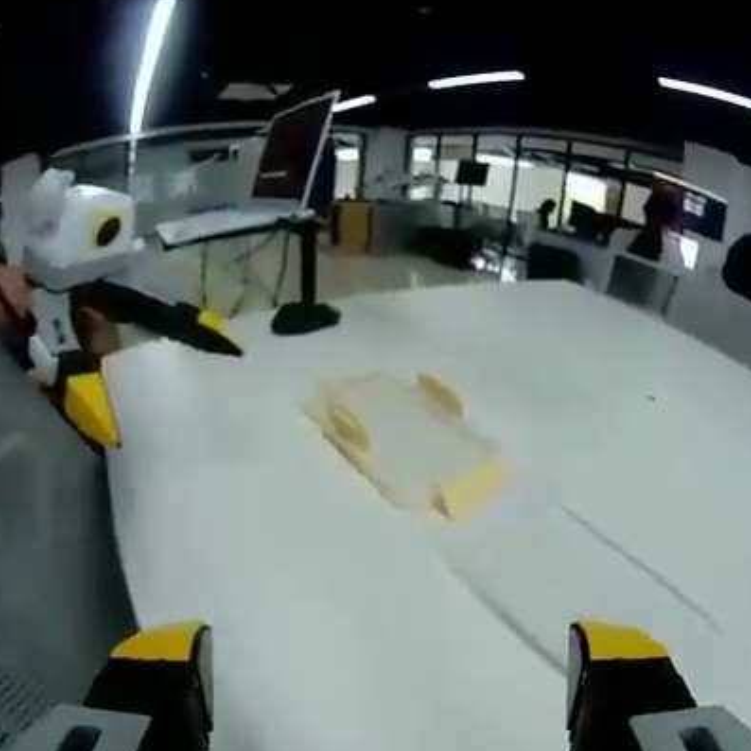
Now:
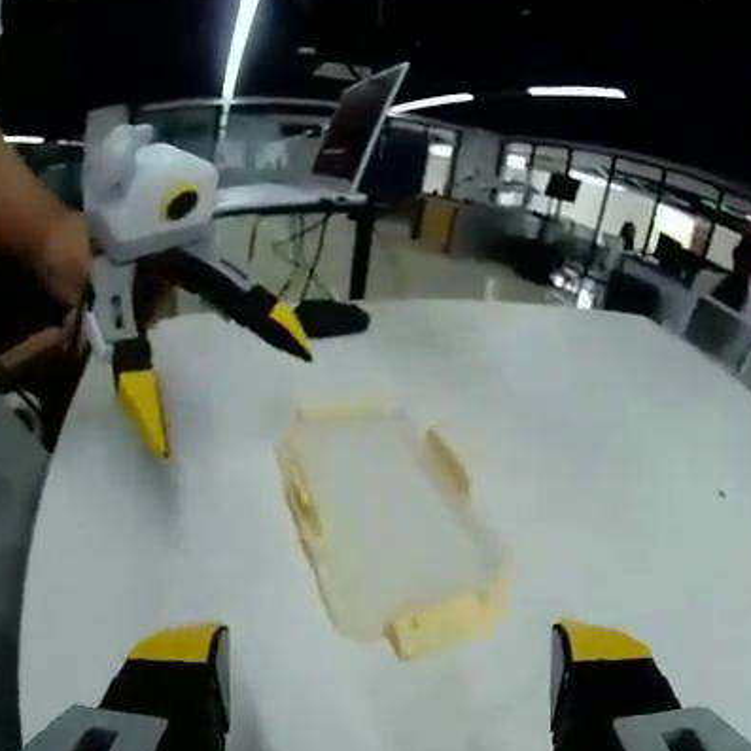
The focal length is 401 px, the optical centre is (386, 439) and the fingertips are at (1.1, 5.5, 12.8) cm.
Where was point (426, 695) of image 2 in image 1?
[473, 547]
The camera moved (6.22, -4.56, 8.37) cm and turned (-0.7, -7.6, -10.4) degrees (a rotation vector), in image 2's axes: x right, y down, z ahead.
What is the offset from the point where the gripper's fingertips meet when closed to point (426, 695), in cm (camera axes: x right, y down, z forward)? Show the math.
Same point in image 1: (473, 547)
Lens distortion: too large to triangulate
Estimated depth: about 16.2 cm
Right of the camera: about 1.9 cm
Down from the camera: about 12.2 cm
From the fingertips = (right, down, depth) - fingertips = (1.9, 12.2, 16.2) - (1.1, 5.5, 12.8) = (0.8, 6.7, 3.4) cm
If I closed now, would that point be between the fingertips? no
